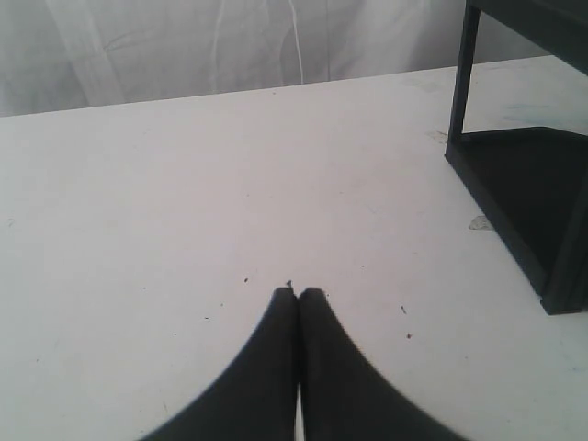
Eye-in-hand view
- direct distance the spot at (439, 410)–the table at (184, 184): 37.2 cm
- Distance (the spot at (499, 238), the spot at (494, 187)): 6.4 cm
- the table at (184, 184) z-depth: 54.0 cm
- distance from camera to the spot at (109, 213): 49.9 cm
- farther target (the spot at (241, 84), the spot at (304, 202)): the spot at (241, 84)
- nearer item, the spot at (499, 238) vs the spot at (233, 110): the spot at (499, 238)
